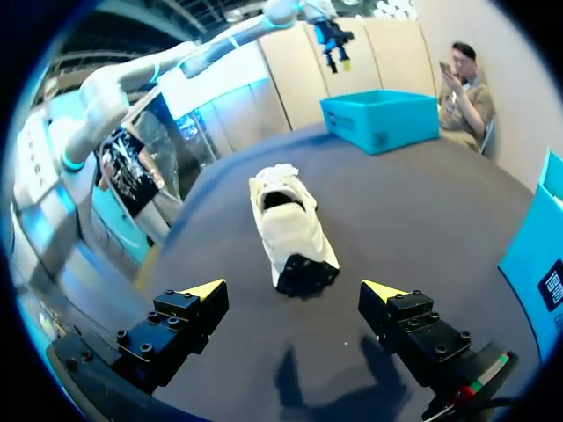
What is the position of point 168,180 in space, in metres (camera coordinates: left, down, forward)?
(1.748, -0.498, 2.118)

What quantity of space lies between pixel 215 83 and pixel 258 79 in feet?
1.400

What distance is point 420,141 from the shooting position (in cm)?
44.6

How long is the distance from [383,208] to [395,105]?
309 mm

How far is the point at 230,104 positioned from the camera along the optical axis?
5.457 feet

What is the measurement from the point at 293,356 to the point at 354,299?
0.331 feet

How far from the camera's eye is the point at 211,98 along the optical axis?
1.420 metres

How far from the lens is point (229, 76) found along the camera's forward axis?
1.326m

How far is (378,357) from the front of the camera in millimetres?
137

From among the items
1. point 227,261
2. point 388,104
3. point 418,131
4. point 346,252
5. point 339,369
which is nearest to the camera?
point 339,369

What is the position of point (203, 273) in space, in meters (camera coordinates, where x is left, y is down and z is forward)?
(0.170, 0.108, 0.307)

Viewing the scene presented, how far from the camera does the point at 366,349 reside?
14.9 centimetres

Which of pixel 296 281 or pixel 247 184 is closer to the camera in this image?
pixel 296 281

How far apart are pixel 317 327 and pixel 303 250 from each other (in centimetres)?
9.7

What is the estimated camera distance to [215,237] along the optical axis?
0.381m

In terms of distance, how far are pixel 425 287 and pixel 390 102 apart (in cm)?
43.8

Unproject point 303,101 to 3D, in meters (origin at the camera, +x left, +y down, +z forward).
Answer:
(-0.101, -1.297, 1.804)

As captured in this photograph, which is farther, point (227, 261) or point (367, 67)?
point (367, 67)

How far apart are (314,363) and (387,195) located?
1.001ft

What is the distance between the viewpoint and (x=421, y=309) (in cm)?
6.0

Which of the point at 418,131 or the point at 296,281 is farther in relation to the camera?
the point at 418,131

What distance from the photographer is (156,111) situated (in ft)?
5.072

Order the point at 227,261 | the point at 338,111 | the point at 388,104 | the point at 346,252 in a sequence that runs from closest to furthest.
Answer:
the point at 346,252 < the point at 227,261 < the point at 388,104 < the point at 338,111
